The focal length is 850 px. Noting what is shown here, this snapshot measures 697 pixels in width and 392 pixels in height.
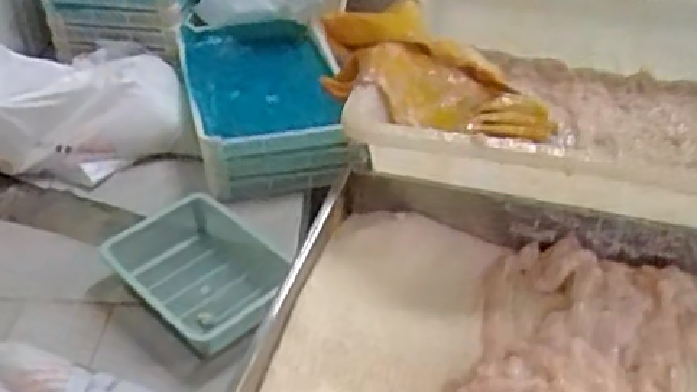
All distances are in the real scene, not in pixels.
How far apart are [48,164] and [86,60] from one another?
1.217 feet

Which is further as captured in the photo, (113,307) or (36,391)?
(113,307)

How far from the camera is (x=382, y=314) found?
2.235 ft

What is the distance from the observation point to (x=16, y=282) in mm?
1837

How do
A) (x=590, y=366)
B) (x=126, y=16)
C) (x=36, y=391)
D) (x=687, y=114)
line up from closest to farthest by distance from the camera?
(x=590, y=366)
(x=687, y=114)
(x=36, y=391)
(x=126, y=16)

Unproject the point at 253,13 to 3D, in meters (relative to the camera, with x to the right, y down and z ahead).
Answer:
(-0.271, -0.522, 2.417)

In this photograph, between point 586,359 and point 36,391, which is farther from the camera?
point 36,391

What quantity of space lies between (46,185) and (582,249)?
1612mm

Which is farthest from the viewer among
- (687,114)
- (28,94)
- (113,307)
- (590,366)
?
(28,94)

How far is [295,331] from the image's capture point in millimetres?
656

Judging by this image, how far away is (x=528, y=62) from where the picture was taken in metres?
0.997

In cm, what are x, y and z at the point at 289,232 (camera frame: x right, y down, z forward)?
(-12.9, 8.0, 186.8)

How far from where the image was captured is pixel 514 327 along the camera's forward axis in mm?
694

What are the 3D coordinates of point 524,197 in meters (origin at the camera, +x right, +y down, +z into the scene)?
(0.156, 0.001, 0.749)

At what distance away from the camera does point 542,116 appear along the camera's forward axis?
0.892 m

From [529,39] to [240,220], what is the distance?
100.4cm

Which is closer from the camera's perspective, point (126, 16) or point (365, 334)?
point (365, 334)

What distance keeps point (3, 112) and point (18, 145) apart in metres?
0.091

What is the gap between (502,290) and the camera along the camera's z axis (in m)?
0.753

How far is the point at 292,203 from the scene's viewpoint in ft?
6.328

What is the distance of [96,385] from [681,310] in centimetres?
81.5

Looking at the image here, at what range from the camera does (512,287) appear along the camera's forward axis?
75.2 centimetres

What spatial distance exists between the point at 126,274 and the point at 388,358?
3.927 ft
